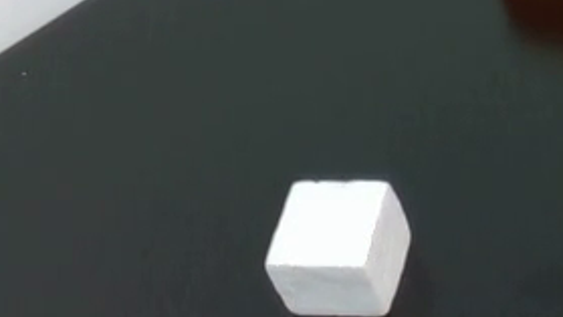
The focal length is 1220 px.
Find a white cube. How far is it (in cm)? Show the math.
Pixel: (335, 259)
Endpoints: (269, 249), (406, 249)
Size in the image = 406 - 269 = 137 px
True size ~ 4.5 cm
Depth = focal length * true size / size in the image = 1220 * 4.5 / 137 = 40.1 cm
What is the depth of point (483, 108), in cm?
45.4
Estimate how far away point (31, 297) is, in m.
0.448
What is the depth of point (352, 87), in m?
0.487
